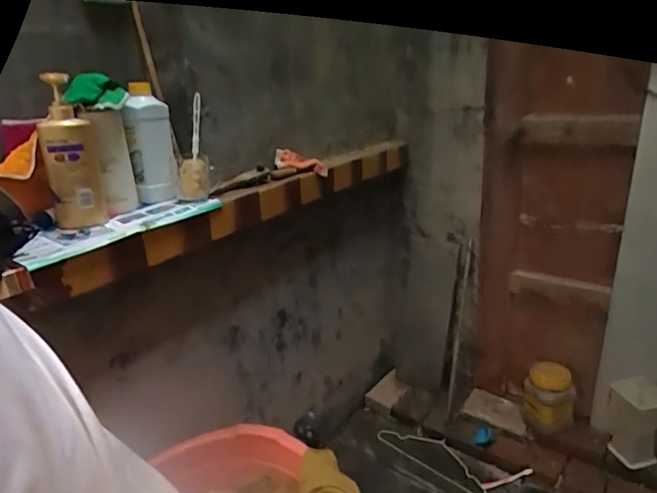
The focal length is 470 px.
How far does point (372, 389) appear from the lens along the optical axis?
1.965m

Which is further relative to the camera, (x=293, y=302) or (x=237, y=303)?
(x=293, y=302)

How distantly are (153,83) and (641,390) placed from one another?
170.0 cm

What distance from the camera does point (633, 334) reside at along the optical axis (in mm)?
1547

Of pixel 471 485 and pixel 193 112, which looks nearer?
pixel 193 112

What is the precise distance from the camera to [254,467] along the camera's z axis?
1077 millimetres

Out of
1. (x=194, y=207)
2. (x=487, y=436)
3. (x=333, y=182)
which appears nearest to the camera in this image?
(x=194, y=207)

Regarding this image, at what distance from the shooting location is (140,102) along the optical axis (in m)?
0.992

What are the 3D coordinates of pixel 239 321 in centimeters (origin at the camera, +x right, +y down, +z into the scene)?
(-24.9, 20.8, 130.1)

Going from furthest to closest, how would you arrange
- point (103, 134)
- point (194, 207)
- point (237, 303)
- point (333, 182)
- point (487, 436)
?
point (487, 436) > point (333, 182) > point (237, 303) > point (194, 207) > point (103, 134)

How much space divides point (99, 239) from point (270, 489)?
0.651m

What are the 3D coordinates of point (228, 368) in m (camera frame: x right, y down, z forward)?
(-0.278, 0.341, 1.302)

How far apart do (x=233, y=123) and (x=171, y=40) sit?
8.78 inches

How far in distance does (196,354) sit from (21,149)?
578 millimetres

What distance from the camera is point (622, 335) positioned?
1575mm

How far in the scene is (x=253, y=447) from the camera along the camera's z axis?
1.093m

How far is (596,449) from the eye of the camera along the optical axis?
1592 millimetres

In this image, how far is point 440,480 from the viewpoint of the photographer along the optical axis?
1542mm

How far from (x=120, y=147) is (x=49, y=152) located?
147 millimetres

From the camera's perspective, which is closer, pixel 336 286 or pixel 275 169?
pixel 275 169

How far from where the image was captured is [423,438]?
5.661ft

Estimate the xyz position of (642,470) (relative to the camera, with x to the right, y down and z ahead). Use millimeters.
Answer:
(1007, 718, 1494)

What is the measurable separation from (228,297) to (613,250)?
1262 millimetres
